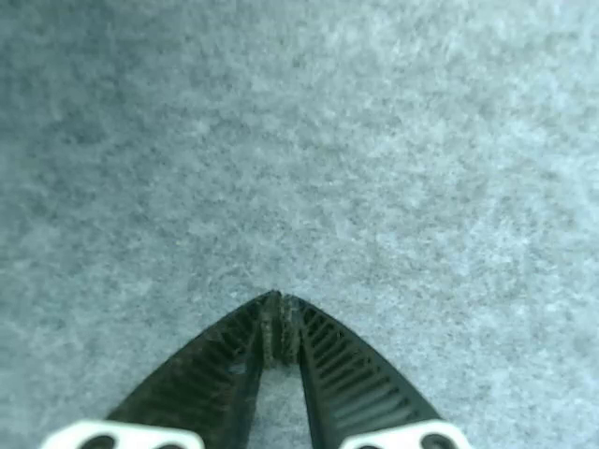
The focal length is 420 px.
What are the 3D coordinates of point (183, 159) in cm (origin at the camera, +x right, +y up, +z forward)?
(-3.4, 1.8, 11.4)

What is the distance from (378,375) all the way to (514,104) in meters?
0.08

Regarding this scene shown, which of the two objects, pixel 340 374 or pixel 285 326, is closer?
pixel 340 374

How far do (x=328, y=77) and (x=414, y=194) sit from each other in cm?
4.0

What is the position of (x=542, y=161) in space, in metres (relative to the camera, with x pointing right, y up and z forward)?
(0.066, 0.018, 0.121)

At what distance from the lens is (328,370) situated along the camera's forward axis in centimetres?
9.3

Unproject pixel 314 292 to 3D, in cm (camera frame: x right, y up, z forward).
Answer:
(0.1, -1.9, 11.9)

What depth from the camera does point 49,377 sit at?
11.5 centimetres

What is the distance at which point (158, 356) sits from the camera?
4.59 inches

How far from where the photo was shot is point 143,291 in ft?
0.38

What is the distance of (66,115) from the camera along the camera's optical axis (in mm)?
112

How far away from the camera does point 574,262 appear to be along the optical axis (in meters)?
0.12

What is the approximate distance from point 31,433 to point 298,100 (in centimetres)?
11.7

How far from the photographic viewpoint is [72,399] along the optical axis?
11.6 centimetres

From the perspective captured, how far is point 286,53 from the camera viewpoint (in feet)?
0.38

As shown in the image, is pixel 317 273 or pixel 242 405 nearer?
pixel 242 405

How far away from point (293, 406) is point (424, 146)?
0.08 m

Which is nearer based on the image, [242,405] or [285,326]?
[242,405]

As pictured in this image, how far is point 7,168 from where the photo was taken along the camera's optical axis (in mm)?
111

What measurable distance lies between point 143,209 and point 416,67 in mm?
84

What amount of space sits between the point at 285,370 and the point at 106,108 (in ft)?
0.28
